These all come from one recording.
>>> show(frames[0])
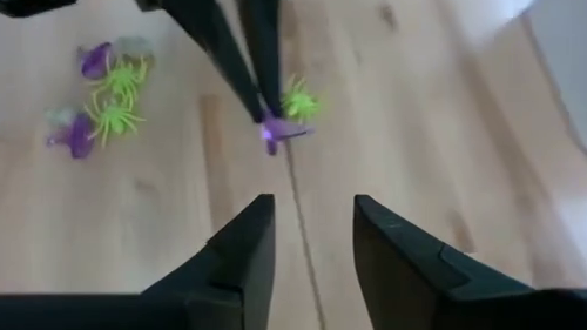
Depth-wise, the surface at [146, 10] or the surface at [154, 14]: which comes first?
surface at [146, 10]
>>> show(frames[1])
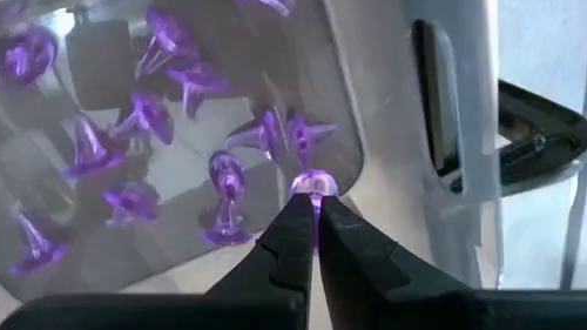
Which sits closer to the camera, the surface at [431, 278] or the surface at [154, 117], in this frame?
surface at [431, 278]
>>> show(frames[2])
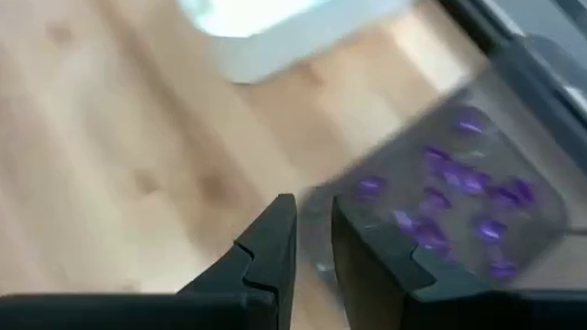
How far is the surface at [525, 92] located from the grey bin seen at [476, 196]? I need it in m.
0.098
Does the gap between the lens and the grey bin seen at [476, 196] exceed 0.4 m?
No
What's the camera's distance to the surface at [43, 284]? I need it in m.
0.250
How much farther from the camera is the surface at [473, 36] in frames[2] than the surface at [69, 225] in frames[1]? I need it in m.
0.148
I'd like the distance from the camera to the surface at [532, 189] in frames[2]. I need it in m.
0.279
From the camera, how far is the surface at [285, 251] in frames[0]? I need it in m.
0.189
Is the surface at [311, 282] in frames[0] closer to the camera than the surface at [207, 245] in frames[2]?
Yes
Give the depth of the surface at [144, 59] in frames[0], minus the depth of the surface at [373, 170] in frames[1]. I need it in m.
0.029
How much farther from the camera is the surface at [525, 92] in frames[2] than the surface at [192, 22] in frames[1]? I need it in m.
0.161
